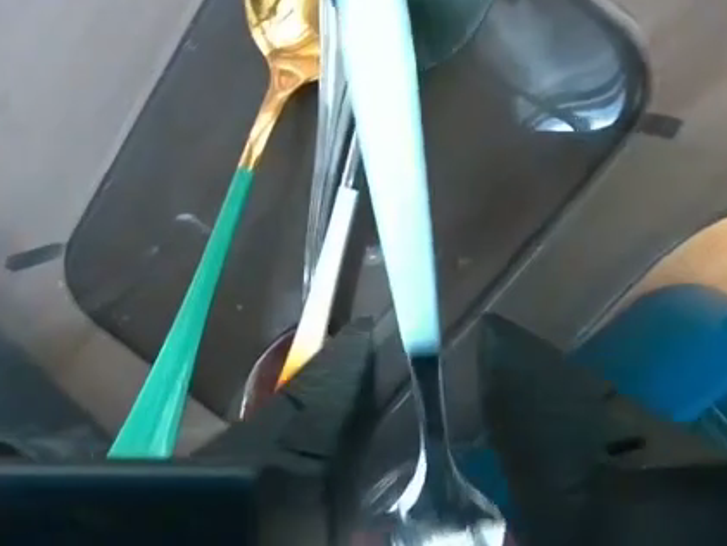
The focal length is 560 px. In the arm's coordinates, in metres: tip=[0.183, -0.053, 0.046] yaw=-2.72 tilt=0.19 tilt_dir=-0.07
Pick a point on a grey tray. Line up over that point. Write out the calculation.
Grey tray: pixel (163, 220)
Going straight down, the gripper lands at: (444, 248)
Error right in the image ≈ -0.094 m
Error up in the image ≈ 0.006 m
Image right, in the arm's axes = (cos(yaw), sin(yaw)) = (cos(-2.72), sin(-2.72)) = (-0.912, -0.409)
Image up, in the arm's axes = (-sin(yaw), cos(yaw)) = (0.409, -0.912)
Move = error right × image right + error up × image up = -0.094 × (-0.912, -0.409) + 0.006 × (0.409, -0.912) = (0.088, 0.033) m
Target = tip + move = (0.183, -0.053) + (0.088, 0.033) = (0.271, -0.020) m
Distance to move = √(0.088² + 0.033²) = 0.094 m
Lined up already (within 0.02 m)? 0.094 ≥ 0.02, so no
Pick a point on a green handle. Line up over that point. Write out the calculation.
Green handle: pixel (189, 323)
Going straight down, the gripper lands at: (444, 248)
Error right in the image ≈ -0.064 m
Error up in the image ≈ -0.012 m
Image right, in the arm's axes = (cos(yaw), sin(yaw)) = (cos(-2.72), sin(-2.72)) = (-0.912, -0.409)
Image up, in the arm's axes = (-sin(yaw), cos(yaw)) = (0.409, -0.912)
Move = error right × image right + error up × image up = -0.064 × (-0.912, -0.409) + (-0.012) × (0.409, -0.912) = (0.053, 0.037) m
Target = tip + move = (0.183, -0.053) + (0.053, 0.037) = (0.236, -0.016) m
Distance to move = √(0.053² + 0.037²) = 0.065 m
Lined up already (within 0.02 m)? 0.065 ≥ 0.02, so no
